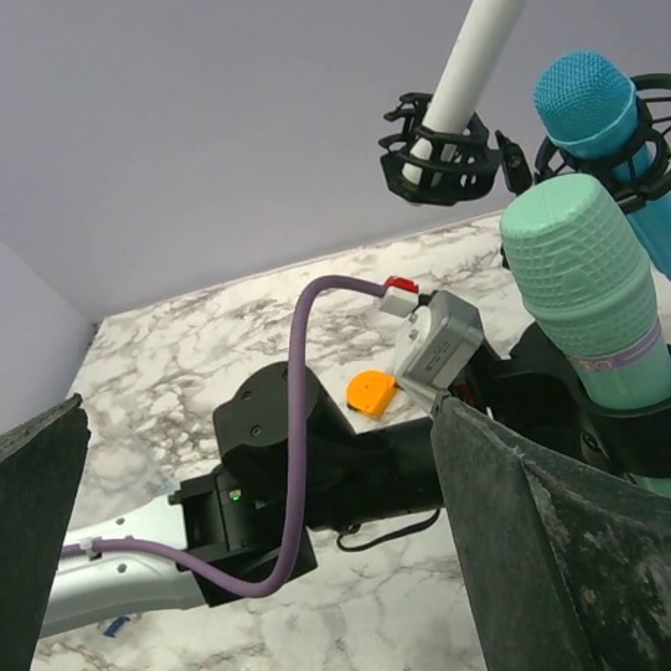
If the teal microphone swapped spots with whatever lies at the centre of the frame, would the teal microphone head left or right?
Left

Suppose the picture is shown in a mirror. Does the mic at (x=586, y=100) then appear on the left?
Yes

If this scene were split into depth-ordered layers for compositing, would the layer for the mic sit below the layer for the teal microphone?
Yes

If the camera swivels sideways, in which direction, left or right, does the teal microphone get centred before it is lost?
Right

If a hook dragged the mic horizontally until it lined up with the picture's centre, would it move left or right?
Left

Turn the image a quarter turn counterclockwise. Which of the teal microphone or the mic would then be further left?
The mic

